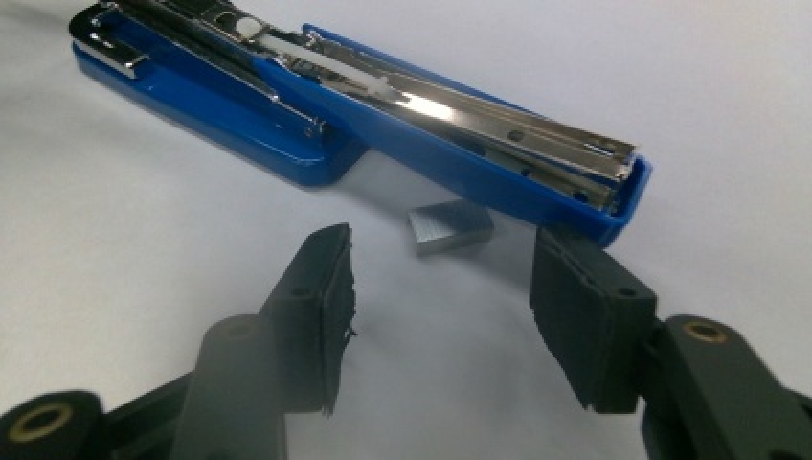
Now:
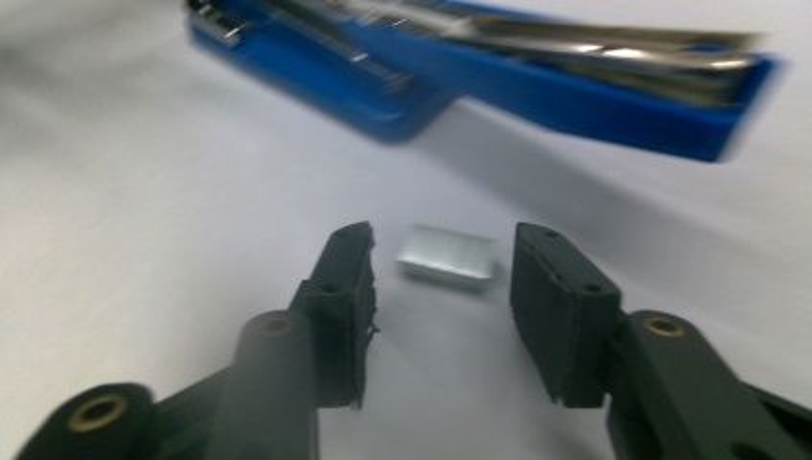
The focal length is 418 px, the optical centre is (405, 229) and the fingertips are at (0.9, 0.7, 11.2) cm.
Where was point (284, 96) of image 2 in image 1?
[196, 132]
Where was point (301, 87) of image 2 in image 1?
[215, 124]
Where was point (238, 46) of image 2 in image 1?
[141, 77]
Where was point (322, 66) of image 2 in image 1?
[236, 104]
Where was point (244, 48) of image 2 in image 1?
[148, 80]
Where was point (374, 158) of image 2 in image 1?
[297, 200]
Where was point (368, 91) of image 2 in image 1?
[287, 132]
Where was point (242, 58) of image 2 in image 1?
[145, 90]
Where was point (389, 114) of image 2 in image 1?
[312, 156]
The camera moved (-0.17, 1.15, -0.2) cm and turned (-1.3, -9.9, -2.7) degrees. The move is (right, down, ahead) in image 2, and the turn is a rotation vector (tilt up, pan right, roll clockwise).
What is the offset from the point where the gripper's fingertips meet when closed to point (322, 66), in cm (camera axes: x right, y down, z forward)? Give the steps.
Same point in image 1: (236, 104)
Lens distortion: small
Corrected for the turn = (236, 104) rotated by (1.3, 9.9, 2.7) degrees = (320, 94)
Parallax in y = 94 - 66 = 28 px
Pixels from centre = 94 - 229 = -135 px
Depth = (focal length × move down - pixels from centre × move ahead) / parallax = (418 × 1.15 - (-135) × (-0.2)) / 28 = (480.7 - 27) / 28 = 453.7 / 28 = 16.2 cm
Right of the camera = (x - centre x) × depth / focal length = (322 - 405) × 16.2 / 418 = -3.2 cm
Down from the camera = (y - centre y) × depth / focal length = (66 - 229) × 16.2 / 418 = -6.3 cm
From the fingertips = (right, down, depth) - fingertips = (-3.2, -6.3, 16.2) - (0.9, 0.7, 11.2) = (-4.1, -7.0, 5.0) cm
Between the fingers? no
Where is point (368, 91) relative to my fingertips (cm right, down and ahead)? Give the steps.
Same point in image 1: (287, 132)
Lens distortion: small
Corrected for the turn = (287, 132) rotated by (1.3, 9.9, 2.7) degrees = (366, 122)
Parallax in y = 122 - 91 = 31 px
Pixels from centre = 122 - 229 = -107 px
Depth = (focal length × move down - pixels from centre × move ahead) / parallax = (418 × 1.15 - (-107) × (-0.2)) / 31 = (480.7 - 21.4) / 31 = 459.3 / 31 = 14.8 cm
Right of the camera = (x - centre x) × depth / focal length = (368 - 405) × 14.8 / 418 = -1.3 cm
Down from the camera = (y - centre y) × depth / focal length = (91 - 229) × 14.8 / 418 = -4.9 cm
From the fingertips = (right, down, depth) - fingertips = (-1.3, -4.9, 14.8) - (0.9, 0.7, 11.2) = (-2.2, -5.6, 3.6) cm
Between the fingers? no
